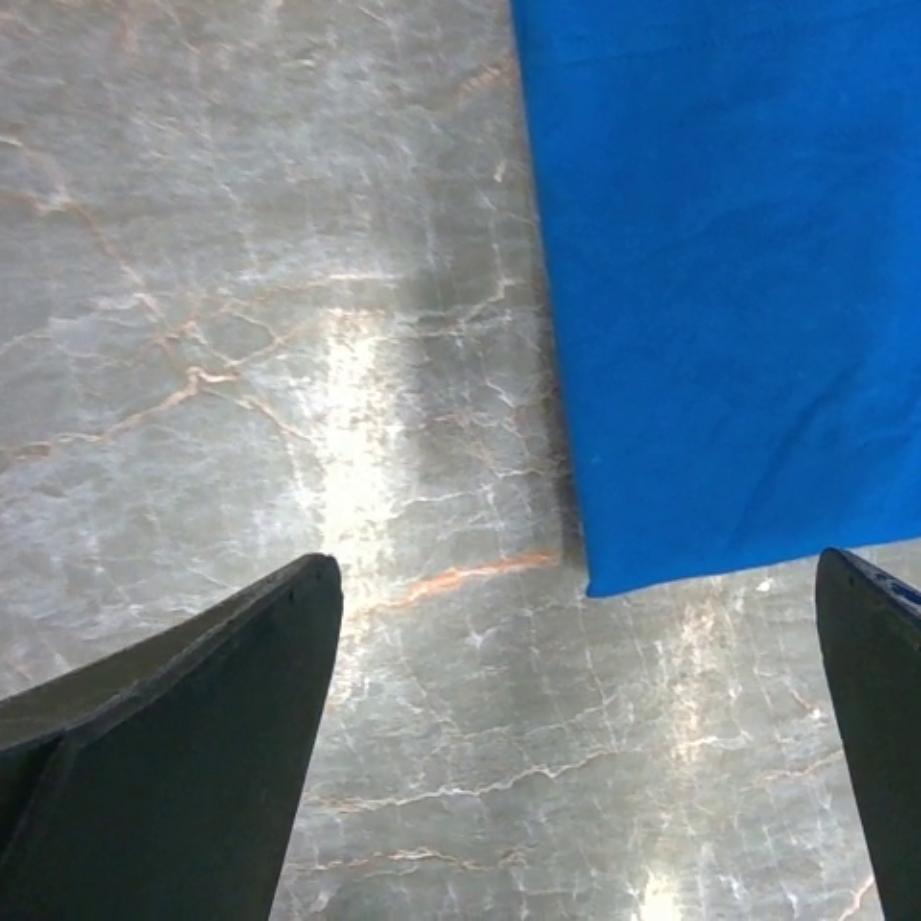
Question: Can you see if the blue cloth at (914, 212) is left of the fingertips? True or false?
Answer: false

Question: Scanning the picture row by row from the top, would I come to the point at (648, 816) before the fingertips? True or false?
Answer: False.

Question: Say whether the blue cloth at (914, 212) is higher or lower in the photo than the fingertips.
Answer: The blue cloth at (914, 212) is higher in the photo.

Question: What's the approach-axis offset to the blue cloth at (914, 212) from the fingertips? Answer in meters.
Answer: Around 0.164 m to go.

